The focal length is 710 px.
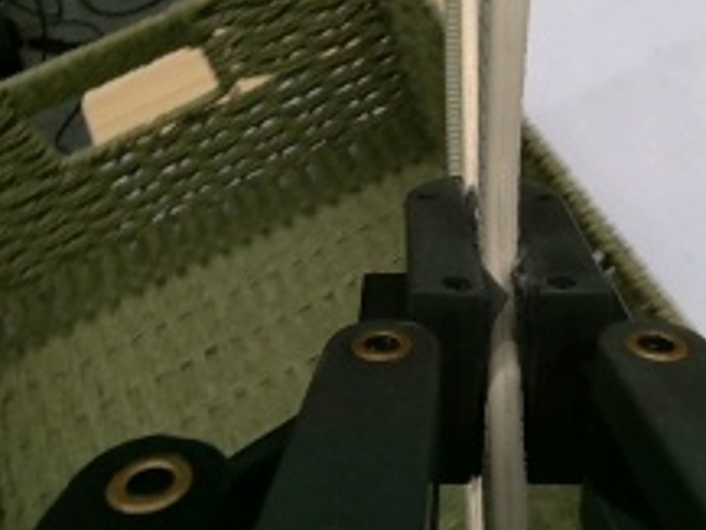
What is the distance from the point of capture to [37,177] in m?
0.34

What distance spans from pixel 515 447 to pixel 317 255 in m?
0.28

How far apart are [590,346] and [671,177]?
29.3 centimetres

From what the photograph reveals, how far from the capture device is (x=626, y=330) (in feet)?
0.25

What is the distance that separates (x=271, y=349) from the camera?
0.34 metres

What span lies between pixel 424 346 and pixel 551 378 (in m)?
0.02

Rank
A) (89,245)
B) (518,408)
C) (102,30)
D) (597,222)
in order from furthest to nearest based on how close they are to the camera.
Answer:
1. (102,30)
2. (89,245)
3. (597,222)
4. (518,408)

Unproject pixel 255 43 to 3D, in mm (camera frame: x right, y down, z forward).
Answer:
(-44, -102, 328)

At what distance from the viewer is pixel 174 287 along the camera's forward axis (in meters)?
0.37

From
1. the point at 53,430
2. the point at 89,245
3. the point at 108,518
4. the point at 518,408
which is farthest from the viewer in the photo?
the point at 89,245

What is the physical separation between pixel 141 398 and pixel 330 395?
11.44 inches

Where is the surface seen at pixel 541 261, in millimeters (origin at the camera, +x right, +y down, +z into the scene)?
(24, 0, 88)

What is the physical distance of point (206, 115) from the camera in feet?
1.15

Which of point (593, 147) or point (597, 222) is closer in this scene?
point (597, 222)

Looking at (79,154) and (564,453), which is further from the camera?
(79,154)

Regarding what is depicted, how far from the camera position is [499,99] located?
84 mm

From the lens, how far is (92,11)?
1.58 meters

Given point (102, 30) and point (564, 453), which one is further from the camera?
point (102, 30)

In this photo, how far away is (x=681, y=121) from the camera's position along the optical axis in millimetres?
354

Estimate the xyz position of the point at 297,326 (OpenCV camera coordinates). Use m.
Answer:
(-0.025, 0.029, 0.341)

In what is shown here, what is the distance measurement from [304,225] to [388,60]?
0.314 feet

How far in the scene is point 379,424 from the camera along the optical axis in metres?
0.07

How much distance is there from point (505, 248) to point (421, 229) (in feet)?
0.05
